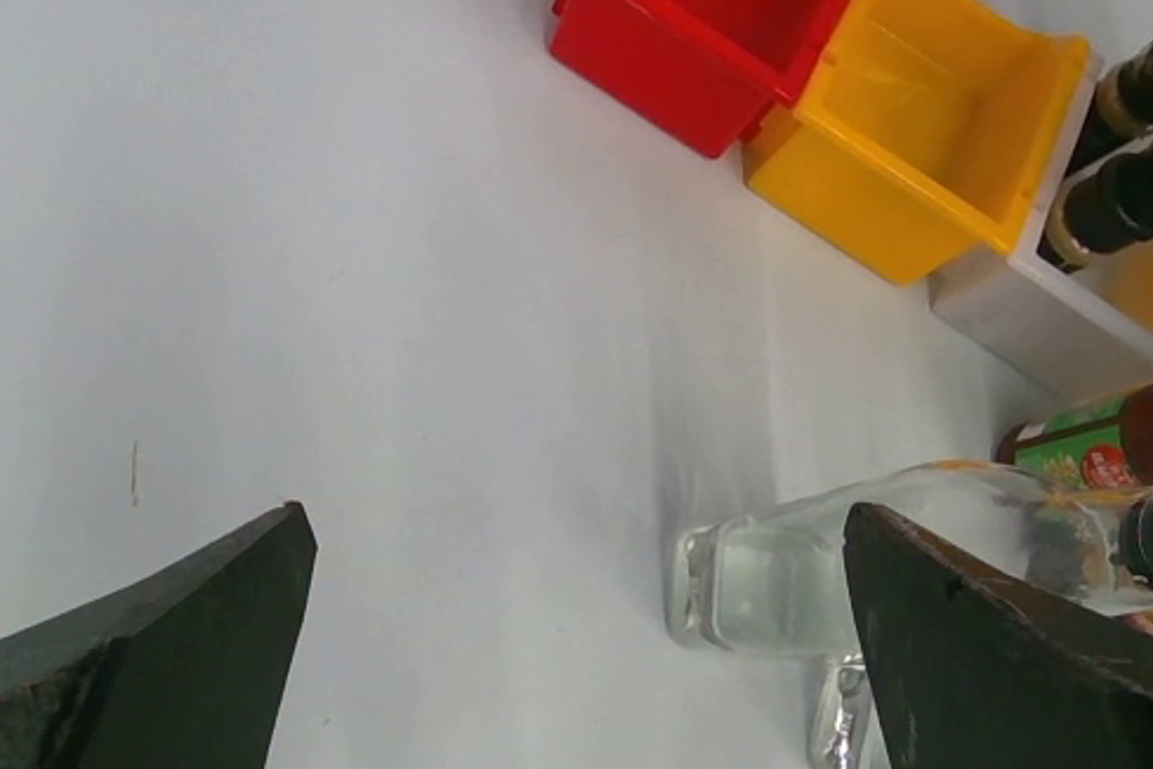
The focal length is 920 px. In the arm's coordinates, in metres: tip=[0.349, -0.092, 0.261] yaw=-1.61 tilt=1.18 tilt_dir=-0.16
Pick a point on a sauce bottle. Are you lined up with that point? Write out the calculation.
Sauce bottle: at (1147, 435)
Going straight down, the gripper lands at: (417, 624)
Offset right in the image: about 0.302 m
Offset up in the image: about 0.076 m
Image right, in the arm's axes = (cos(yaw), sin(yaw)) = (cos(-1.61), sin(-1.61)) = (-0.039, -0.999)
Image up, in the arm's axes = (-sin(yaw), cos(yaw)) = (0.999, -0.039)
Move = offset right * image right + offset up * image up = 0.302 * (-0.039, -0.999) + 0.076 * (0.999, -0.039) = (0.064, -0.305) m
Target = tip + move = (0.349, -0.092) + (0.064, -0.305) = (0.413, -0.397) m
Distance to move = sqrt(0.064^2 + (-0.305)^2) = 0.312 m
Lined up (within 0.02 m)? 0.312 >= 0.02, so no
